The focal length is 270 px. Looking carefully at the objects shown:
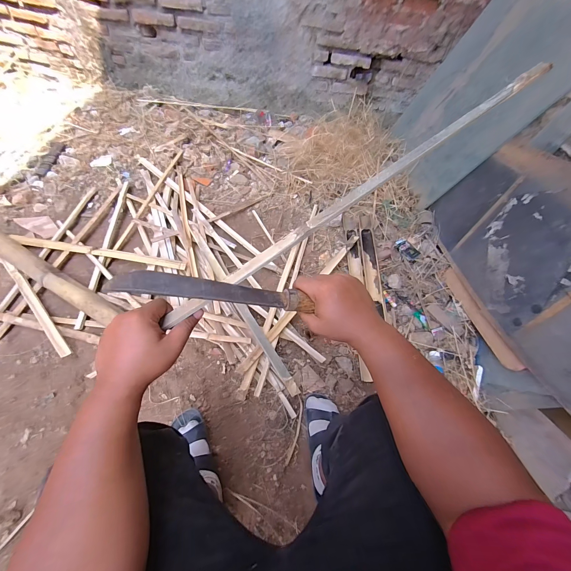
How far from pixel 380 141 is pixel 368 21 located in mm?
593

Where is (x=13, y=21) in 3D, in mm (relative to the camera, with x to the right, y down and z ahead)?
(-1700, -1656, 1660)

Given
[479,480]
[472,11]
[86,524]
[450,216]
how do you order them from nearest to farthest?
[86,524]
[479,480]
[450,216]
[472,11]

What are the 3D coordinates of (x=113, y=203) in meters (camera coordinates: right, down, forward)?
(-0.773, -0.369, 1.191)

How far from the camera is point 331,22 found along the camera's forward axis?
55.84 inches

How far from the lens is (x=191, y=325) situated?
1.192ft

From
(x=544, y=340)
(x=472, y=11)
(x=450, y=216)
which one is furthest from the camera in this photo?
(x=472, y=11)

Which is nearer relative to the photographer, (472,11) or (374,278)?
(374,278)

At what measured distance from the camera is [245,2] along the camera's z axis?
4.585 ft

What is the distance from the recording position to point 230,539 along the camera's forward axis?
0.355m

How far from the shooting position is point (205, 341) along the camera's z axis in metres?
0.885

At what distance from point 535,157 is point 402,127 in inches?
38.43

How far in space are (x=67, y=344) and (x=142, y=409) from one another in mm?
317

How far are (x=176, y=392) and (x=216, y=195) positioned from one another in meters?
0.910

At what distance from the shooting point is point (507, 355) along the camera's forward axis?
80.9cm

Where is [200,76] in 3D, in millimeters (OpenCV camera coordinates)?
(-534, -1311, 1664)

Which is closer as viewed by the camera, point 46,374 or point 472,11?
point 46,374

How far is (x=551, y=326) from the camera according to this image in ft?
2.288

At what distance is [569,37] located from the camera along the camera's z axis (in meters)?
0.862

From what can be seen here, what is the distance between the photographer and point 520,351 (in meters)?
0.767

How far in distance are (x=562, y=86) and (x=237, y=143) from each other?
133.8 centimetres

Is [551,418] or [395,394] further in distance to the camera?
[551,418]

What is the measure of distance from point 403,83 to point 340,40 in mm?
443
